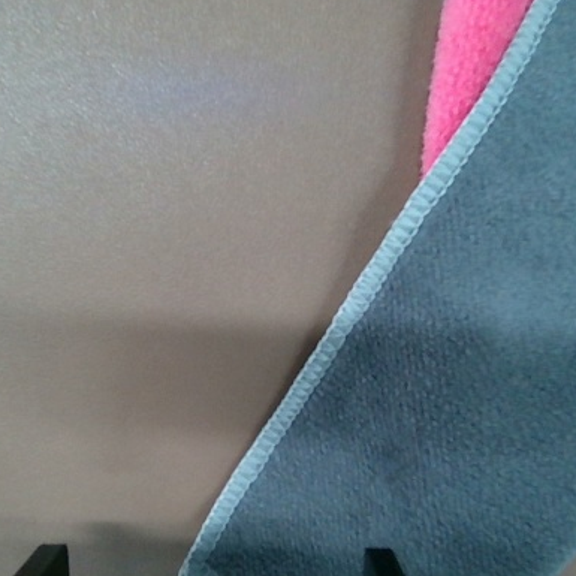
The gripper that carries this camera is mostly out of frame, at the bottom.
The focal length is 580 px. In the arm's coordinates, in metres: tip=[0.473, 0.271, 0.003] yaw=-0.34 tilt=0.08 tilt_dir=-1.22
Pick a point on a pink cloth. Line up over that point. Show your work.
Pink cloth: pixel (480, 24)
Going straight down, the gripper lands at: (221, 564)
Error right in the picture ≈ 0.067 m
Error up in the picture ≈ 0.143 m
Picture right, in the arm's axes = (cos(yaw), sin(yaw)) = (cos(-0.34), sin(-0.34)) = (0.943, -0.333)
Picture up, in the arm's axes = (-sin(yaw), cos(yaw)) = (0.333, 0.943)
Move = error right * picture right + error up * picture up = 0.067 * (0.943, -0.333) + 0.143 * (0.333, 0.943) = (0.111, 0.113) m
New position = tip + move = (0.473, 0.271) + (0.111, 0.113) = (0.584, 0.384) m
Length of the move = sqrt(0.111^2 + 0.113^2) = 0.158 m
Lined up to begin with (within 0.02 m)? 0.158 >= 0.02, so no
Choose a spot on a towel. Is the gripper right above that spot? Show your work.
Towel: pixel (533, 328)
Going straight down, the gripper lands at: (221, 564)
Error right in the picture ≈ 0.086 m
Error up in the picture ≈ 0.066 m
Picture right, in the arm's axes = (cos(yaw), sin(yaw)) = (cos(-0.34), sin(-0.34)) = (0.943, -0.333)
Picture up, in the arm's axes = (-sin(yaw), cos(yaw)) = (0.333, 0.943)
Move = error right * picture right + error up * picture up = 0.086 * (0.943, -0.333) + 0.066 * (0.333, 0.943) = (0.103, 0.034) m
New position = tip + move = (0.473, 0.271) + (0.103, 0.034) = (0.576, 0.305) m
Length of the move = sqrt(0.103^2 + 0.034^2) = 0.108 m
Lined up (within 0.02 m)? 0.108 >= 0.02, so no
